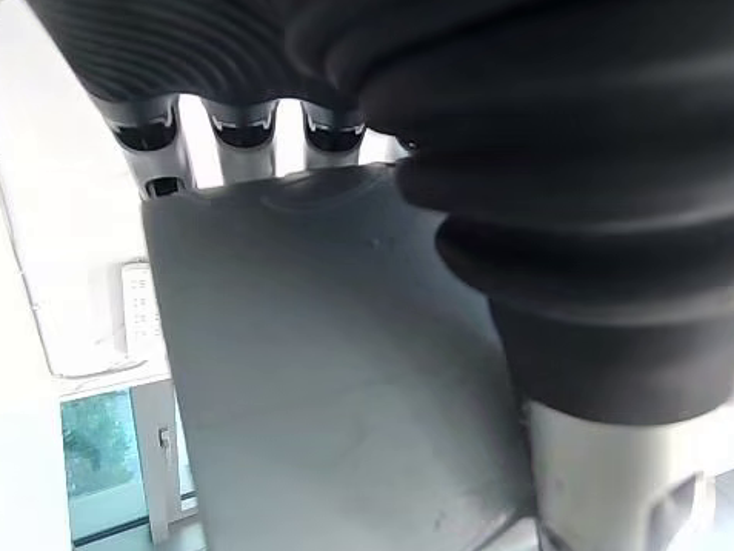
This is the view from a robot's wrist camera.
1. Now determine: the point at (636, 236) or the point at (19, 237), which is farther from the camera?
The point at (19, 237)
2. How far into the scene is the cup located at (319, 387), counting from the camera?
3.4 in
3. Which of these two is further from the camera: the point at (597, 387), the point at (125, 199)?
The point at (125, 199)
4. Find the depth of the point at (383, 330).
3.6 in
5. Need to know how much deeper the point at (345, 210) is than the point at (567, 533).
0.8 in
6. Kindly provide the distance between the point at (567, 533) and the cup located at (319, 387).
1.9 in
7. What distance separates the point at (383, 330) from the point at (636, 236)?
1.9 in
